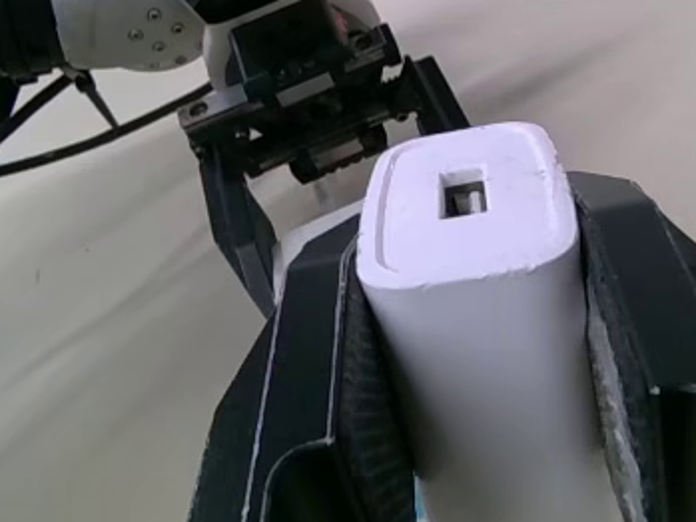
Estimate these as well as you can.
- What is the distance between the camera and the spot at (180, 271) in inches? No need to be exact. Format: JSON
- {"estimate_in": 13}
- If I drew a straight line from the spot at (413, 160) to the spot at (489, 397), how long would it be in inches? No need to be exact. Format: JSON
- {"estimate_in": 1}
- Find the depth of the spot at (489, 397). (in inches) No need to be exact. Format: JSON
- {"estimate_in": 3}
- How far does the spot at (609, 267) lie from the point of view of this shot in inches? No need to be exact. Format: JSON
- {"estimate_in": 3}
